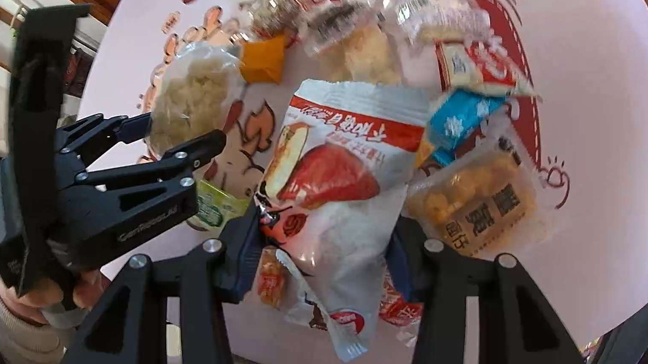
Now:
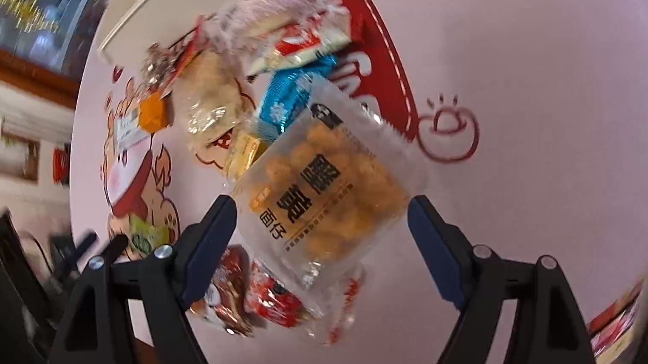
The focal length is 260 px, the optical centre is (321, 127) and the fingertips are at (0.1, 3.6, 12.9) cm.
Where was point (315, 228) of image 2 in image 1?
[491, 244]
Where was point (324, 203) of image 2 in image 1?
[503, 224]
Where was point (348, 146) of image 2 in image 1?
[524, 183]
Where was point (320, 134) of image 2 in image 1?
[508, 167]
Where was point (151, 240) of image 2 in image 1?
[227, 211]
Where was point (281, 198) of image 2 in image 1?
[470, 213]
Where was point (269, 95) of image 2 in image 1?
[447, 106]
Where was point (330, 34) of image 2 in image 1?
[524, 84]
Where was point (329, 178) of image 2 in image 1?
[512, 205]
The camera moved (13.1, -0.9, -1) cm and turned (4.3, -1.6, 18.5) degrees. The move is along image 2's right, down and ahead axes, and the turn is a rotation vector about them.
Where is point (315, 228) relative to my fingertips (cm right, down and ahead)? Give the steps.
Match in image 1: (491, 244)
Lens distortion: too large to triangulate
Depth by eye ≈ 12.8 cm
Right of the camera ≈ -0.3 cm
Down from the camera ≈ 5.2 cm
Offset = (right, down, depth) − fingertips = (-0.3, 5.2, 12.8) − (0.1, 3.6, 12.9) = (-0.4, 1.6, -0.1) cm
Between the fingers? maybe
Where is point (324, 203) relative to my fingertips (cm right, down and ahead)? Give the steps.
Match in image 1: (503, 224)
Lens distortion: too large to triangulate
Depth by eye ≈ 12.9 cm
Right of the camera = (x − centre x) × depth ÷ focal length = (324 − 321) × 12.9 ÷ 260 = 0.1 cm
Down from the camera = (y − centre y) × depth ÷ focal length = (203 − 127) × 12.9 ÷ 260 = 3.8 cm
Offset = (right, down, depth) − fingertips = (0.1, 3.8, 12.9) − (0.1, 3.6, 12.9) = (0.0, 0.2, 0.0) cm
Between the fingers? yes
